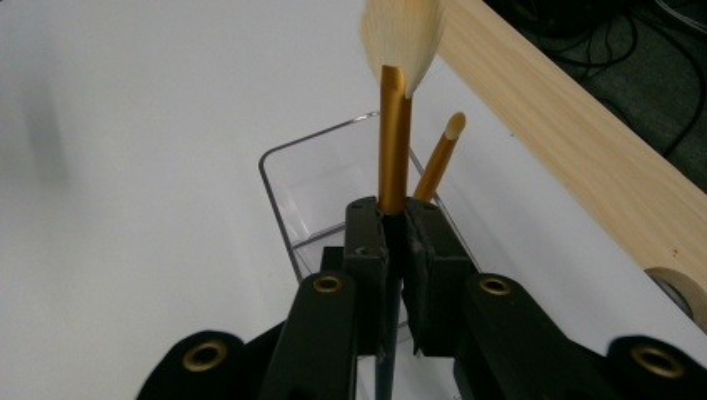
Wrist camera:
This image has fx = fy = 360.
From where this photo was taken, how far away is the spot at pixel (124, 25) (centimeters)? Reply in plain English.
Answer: The distance between the lens and the spot at pixel (124, 25) is 35 cm.
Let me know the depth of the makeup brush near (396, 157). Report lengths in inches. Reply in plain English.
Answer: From the viewpoint of this photo, the makeup brush near (396, 157) is 4 in away.
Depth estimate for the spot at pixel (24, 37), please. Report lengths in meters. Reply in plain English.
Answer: The range from the camera to the spot at pixel (24, 37) is 0.35 m.
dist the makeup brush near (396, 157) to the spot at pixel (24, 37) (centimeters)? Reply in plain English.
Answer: The direct distance between the makeup brush near (396, 157) and the spot at pixel (24, 37) works out to 44 cm.
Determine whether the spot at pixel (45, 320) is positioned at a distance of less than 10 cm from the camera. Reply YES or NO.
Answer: NO
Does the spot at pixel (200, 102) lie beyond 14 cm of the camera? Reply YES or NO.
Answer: YES
